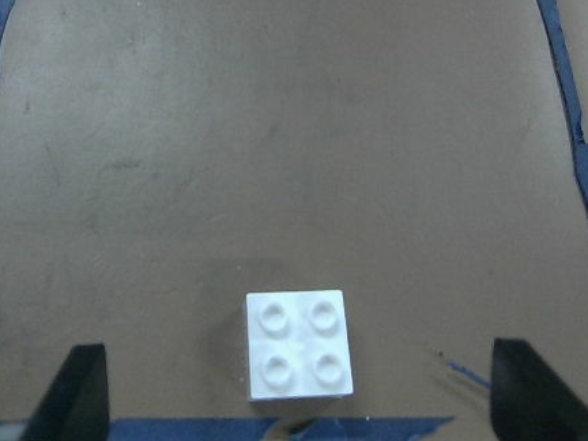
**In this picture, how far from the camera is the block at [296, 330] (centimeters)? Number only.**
20.1

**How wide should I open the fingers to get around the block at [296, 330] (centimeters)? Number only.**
3.1

